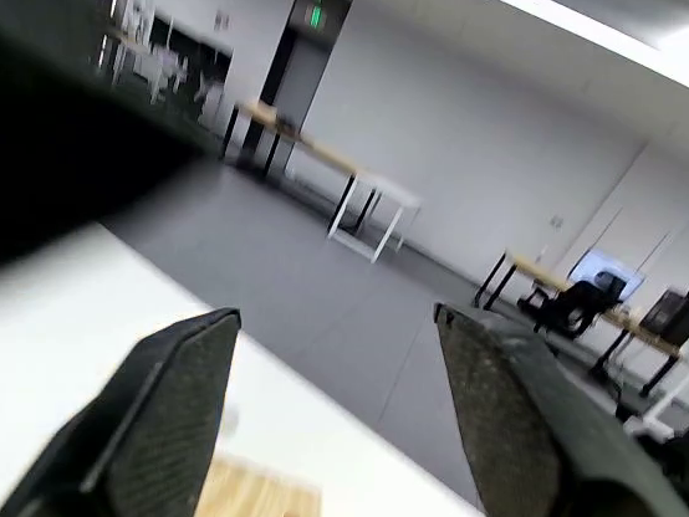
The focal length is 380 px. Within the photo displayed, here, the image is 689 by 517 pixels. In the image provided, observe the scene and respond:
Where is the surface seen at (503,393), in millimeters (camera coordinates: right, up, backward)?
(28, -24, -65)

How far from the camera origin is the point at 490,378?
0.07 m

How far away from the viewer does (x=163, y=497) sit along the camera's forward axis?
6.1 cm

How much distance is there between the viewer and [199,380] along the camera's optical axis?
0.08 m

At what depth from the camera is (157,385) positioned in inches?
2.41

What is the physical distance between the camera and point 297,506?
0.819ft

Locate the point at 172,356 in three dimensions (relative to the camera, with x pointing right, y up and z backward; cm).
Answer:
(-3.1, -1.8, -6.8)

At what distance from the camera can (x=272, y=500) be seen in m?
0.25

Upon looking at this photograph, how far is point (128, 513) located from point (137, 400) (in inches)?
0.61

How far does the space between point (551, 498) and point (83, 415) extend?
7.2 cm

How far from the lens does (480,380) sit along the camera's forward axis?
7.2 centimetres

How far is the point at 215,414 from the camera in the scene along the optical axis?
0.285ft

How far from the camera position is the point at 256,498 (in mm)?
245

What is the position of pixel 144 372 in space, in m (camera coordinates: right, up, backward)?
(-0.034, -0.019, -0.064)
